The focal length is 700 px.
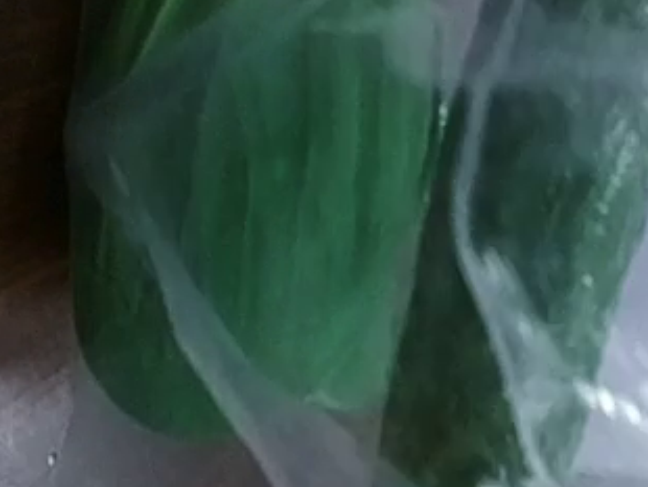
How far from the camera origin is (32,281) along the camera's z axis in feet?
0.567

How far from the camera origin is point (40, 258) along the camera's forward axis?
174 millimetres

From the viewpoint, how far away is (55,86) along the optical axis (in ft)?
0.549

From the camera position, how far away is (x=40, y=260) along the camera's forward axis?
175mm

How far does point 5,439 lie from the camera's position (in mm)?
171

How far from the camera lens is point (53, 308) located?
0.181 m

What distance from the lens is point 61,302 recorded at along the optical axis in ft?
0.599

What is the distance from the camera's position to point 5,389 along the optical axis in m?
0.170

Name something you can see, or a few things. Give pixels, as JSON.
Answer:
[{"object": "leafy stalk", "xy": [285, 159]}]
